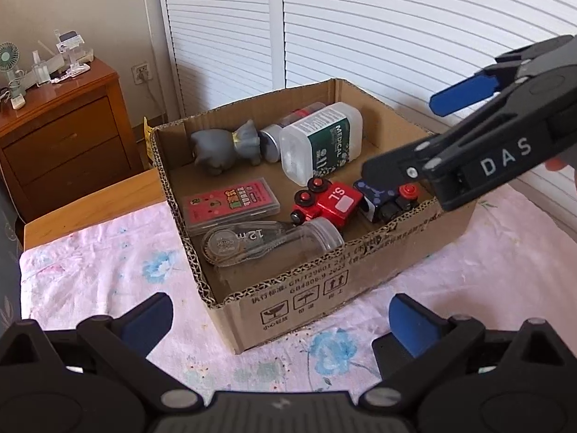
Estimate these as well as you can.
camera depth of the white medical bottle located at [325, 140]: 33.1 cm
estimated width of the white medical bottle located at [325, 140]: 6.5 cm
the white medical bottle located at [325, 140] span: 9.5 cm
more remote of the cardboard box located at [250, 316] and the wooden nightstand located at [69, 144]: the wooden nightstand
